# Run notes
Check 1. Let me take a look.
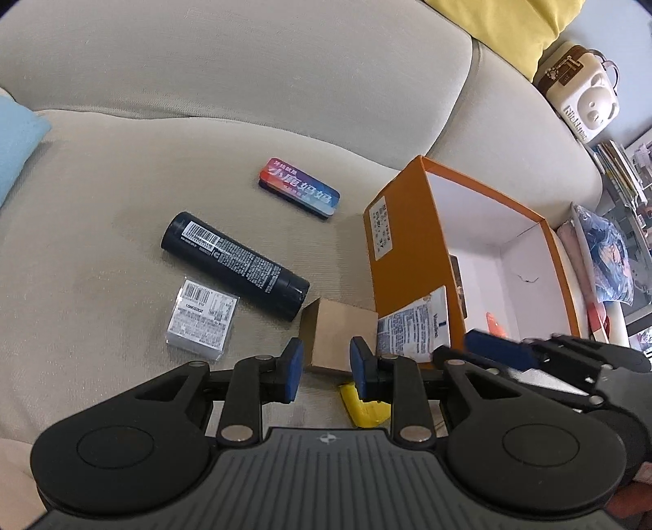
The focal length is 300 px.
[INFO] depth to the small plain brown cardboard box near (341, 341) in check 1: 23.5 centimeters
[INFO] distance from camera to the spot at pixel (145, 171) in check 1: 24.8 centimeters
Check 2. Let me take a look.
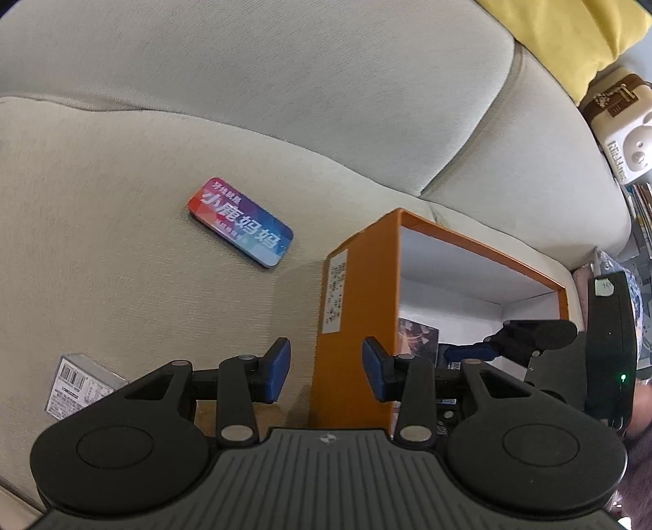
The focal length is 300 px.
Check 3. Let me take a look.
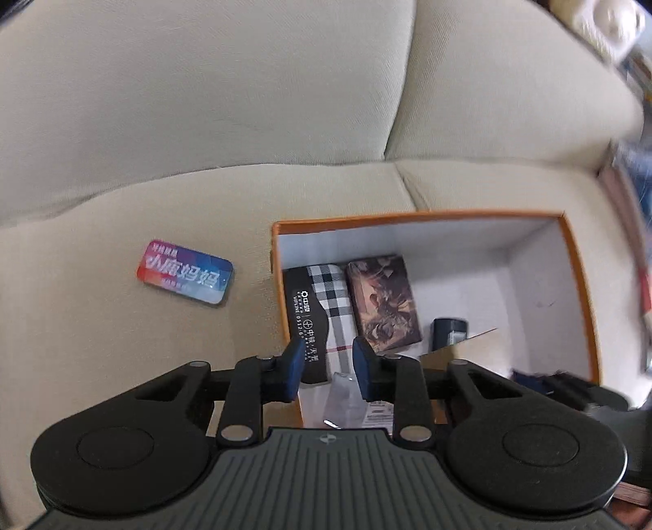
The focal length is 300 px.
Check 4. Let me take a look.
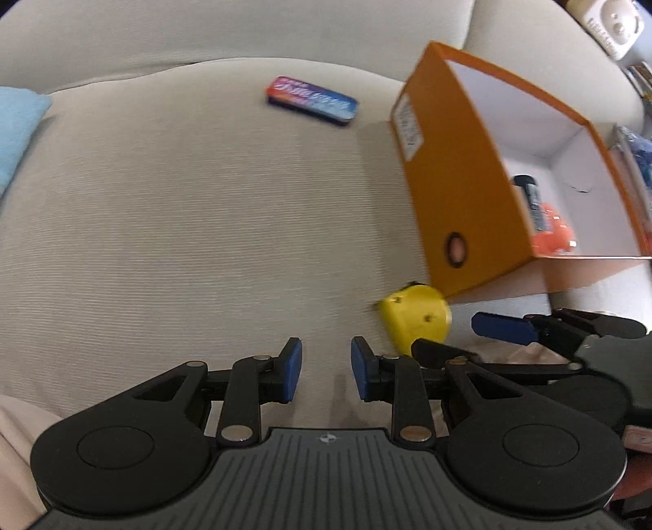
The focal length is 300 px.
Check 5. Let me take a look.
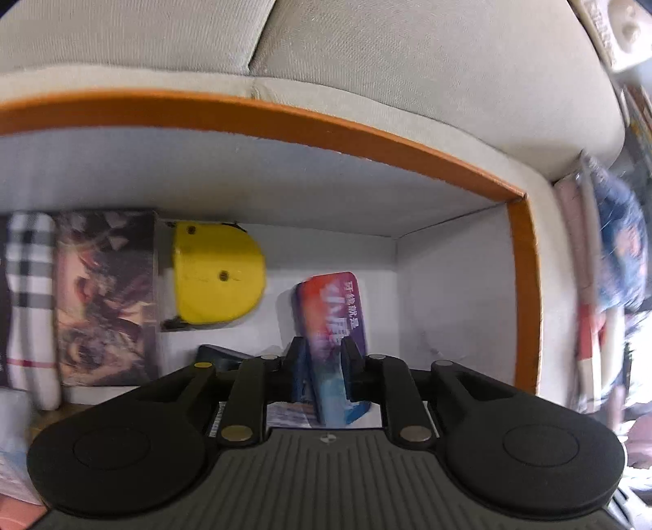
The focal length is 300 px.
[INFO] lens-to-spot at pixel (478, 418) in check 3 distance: 6.1 centimeters
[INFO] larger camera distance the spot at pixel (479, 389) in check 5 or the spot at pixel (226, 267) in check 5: the spot at pixel (226, 267) in check 5
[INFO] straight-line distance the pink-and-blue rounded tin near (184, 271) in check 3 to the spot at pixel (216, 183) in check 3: 11.5 centimeters
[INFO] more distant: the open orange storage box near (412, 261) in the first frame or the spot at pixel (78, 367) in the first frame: the open orange storage box near (412, 261) in the first frame
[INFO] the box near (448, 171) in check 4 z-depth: 20.3 centimeters
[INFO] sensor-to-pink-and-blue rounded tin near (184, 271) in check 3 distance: 28.5 centimeters
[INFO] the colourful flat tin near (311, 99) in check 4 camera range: 26.7 centimeters
